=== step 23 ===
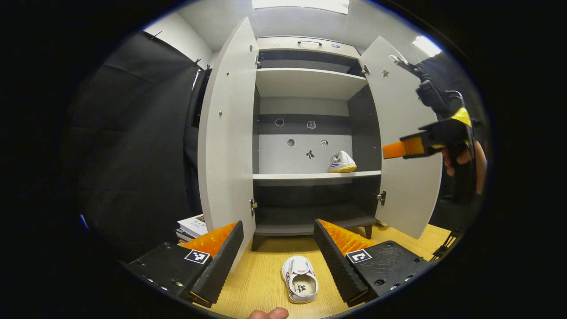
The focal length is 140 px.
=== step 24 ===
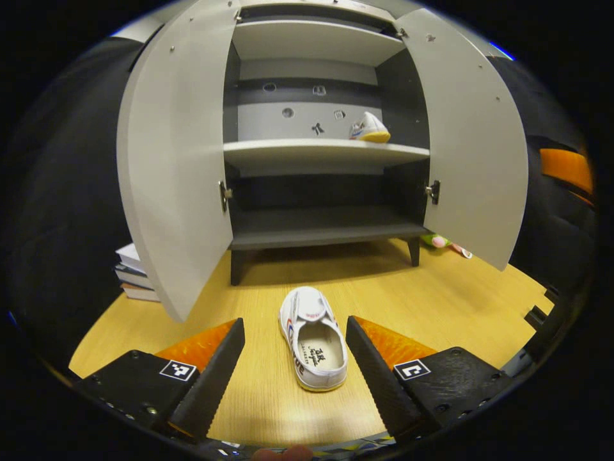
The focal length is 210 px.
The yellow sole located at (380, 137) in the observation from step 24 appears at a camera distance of 31.9 cm.
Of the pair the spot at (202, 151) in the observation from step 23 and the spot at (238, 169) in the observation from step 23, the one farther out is the spot at (238, 169) in the observation from step 23.
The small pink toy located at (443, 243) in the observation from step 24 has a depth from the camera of 47.4 cm.
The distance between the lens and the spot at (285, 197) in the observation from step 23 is 61.5 cm.
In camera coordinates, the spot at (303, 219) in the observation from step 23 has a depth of 44.9 cm.
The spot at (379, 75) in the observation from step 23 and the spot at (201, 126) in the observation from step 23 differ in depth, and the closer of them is the spot at (201, 126) in the observation from step 23.
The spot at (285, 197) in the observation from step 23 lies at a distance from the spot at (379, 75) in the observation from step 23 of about 68.9 cm.
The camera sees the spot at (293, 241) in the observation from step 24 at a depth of 36.7 cm.
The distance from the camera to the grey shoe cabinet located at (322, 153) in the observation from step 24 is 38.0 cm.
